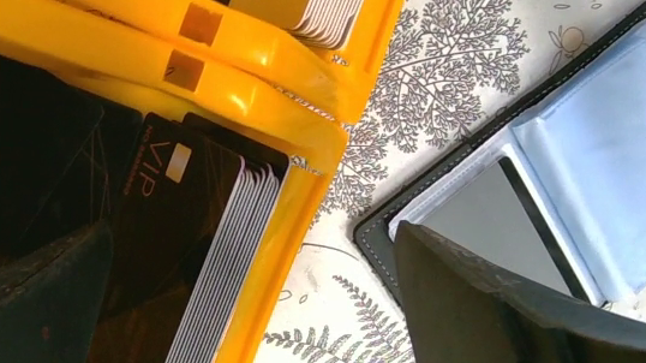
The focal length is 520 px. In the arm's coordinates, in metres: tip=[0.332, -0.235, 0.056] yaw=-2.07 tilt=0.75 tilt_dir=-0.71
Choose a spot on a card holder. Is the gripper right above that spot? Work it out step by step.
Card holder: pixel (629, 201)
Spot straight below the gripper: (255, 236)
Error right in the image: about 0.163 m
Error up in the image: about -0.001 m
Image right, in the arm's axes = (cos(yaw), sin(yaw)) = (cos(-2.07), sin(-2.07)) = (-0.479, -0.878)
Image up, in the arm's axes = (-sin(yaw), cos(yaw)) = (0.878, -0.479)
Move = error right * image right + error up * image up = 0.163 * (-0.479, -0.878) + (-0.001) * (0.878, -0.479) = (-0.079, -0.143) m
Goal = tip + move = (0.332, -0.235) + (-0.079, -0.143) = (0.253, -0.378) m
Length of the move = sqrt((-0.079)^2 + (-0.143)^2) = 0.163 m
Lined up (within 0.02 m)? 0.163 >= 0.02, so no
